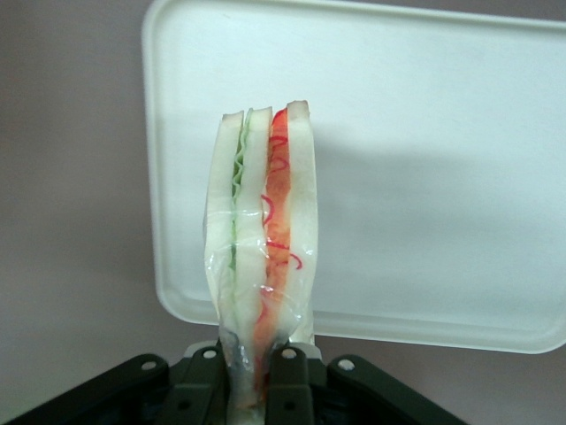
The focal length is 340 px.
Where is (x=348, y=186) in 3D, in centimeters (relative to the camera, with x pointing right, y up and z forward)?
(5.0, 2.5, 27.4)

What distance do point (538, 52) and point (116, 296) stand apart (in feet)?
1.291

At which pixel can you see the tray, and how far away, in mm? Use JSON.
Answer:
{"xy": [424, 176], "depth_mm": 268}

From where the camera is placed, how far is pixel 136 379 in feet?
0.334

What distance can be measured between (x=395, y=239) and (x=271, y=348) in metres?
0.197

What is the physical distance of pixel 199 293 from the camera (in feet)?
1.047

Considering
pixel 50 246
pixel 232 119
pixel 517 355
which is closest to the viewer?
pixel 232 119

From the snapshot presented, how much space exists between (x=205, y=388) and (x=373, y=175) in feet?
0.703

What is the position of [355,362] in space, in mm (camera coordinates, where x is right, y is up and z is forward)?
(22, -46, 109)

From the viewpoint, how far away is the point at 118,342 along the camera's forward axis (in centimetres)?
34.7

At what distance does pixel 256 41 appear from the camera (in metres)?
0.238

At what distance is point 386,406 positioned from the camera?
0.297ft

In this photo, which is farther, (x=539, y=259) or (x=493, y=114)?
(x=539, y=259)

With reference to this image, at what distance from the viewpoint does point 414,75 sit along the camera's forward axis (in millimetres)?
241

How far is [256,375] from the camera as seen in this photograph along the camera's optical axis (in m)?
0.118

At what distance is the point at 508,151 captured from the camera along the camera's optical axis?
0.258 meters

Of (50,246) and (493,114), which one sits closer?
(493,114)

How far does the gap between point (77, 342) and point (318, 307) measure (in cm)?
25.0

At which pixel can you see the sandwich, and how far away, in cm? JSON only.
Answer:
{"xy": [261, 239], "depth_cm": 13.0}
